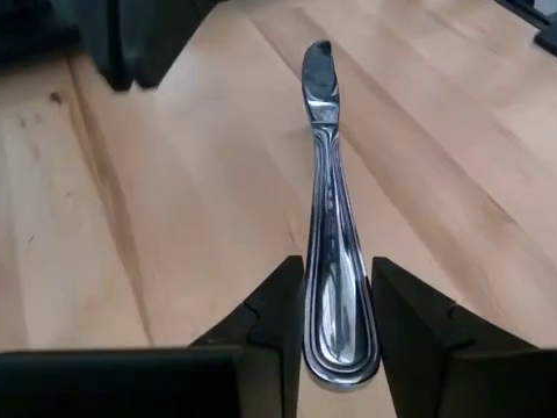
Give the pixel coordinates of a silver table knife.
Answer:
(326,196)

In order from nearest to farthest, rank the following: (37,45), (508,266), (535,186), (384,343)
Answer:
(384,343) → (508,266) → (535,186) → (37,45)

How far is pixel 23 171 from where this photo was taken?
220mm

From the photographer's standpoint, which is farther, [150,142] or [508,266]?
[150,142]

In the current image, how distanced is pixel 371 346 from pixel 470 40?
27.0 cm

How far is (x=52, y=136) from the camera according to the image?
0.234m

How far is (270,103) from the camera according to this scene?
0.240 m

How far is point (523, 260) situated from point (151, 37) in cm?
17.8

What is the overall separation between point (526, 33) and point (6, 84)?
0.375 metres

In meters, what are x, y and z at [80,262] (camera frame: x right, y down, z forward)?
(-0.093, 0.026, 0.184)

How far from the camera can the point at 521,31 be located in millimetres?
273

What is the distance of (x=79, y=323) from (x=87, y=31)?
0.125 metres

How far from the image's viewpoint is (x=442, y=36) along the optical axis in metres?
0.274

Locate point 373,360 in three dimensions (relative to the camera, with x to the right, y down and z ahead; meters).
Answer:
(0.023, 0.036, 0.087)

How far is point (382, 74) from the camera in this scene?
0.252m

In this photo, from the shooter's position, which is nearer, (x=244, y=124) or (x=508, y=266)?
(x=508, y=266)

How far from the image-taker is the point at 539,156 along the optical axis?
0.670ft

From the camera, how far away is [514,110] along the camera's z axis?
22.6cm
